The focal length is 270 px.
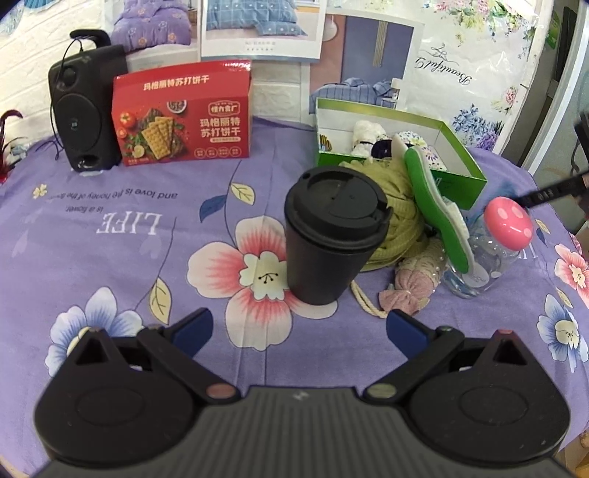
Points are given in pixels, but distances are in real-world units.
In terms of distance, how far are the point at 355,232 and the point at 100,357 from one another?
0.552 ft

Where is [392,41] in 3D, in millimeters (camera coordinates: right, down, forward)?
(156, -354, 361)

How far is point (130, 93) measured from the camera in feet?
1.036

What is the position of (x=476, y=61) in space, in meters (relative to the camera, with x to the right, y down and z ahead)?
(0.361, -0.381, 0.389)

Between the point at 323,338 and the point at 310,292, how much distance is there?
0.153 ft

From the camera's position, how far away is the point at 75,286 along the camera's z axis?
0.782ft

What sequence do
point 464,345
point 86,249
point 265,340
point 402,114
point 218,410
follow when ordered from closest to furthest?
1. point 218,410
2. point 464,345
3. point 265,340
4. point 86,249
5. point 402,114

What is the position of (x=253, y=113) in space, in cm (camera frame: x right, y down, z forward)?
(-9.9, -26.3, 49.7)

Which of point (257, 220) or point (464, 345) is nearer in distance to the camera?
point (464, 345)

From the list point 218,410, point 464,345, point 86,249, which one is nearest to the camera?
point 218,410

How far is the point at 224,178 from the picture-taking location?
1.286 feet

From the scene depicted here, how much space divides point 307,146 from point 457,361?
1.491 ft

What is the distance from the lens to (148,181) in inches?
14.43

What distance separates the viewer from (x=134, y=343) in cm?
8.1

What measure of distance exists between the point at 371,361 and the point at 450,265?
0.531ft

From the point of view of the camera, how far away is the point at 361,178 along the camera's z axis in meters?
0.223

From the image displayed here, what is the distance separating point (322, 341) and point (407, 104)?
0.486 m

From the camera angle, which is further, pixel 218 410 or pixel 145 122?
pixel 145 122

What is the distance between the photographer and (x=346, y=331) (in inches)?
10.27

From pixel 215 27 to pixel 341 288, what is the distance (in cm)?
45.9

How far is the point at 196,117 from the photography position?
0.362 metres

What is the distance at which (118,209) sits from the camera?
325 mm

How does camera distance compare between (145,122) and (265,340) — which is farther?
(145,122)
